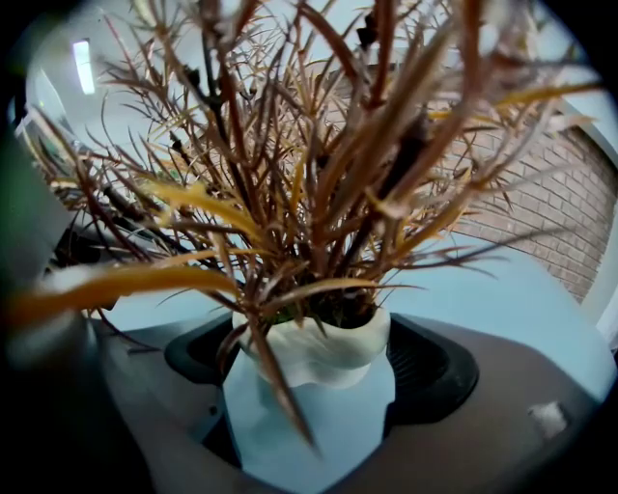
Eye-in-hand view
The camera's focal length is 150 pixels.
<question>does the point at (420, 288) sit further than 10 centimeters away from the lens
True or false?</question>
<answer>True.</answer>
